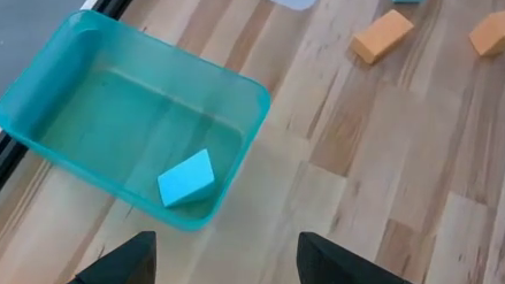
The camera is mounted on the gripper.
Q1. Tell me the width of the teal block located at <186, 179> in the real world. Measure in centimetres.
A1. Approx. 3.3 centimetres

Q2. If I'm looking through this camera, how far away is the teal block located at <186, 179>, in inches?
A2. Approx. 12.0 inches

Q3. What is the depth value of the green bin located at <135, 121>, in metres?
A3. Approx. 0.347 metres

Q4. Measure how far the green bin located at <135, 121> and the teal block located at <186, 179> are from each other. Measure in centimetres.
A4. Approx. 8.5 centimetres

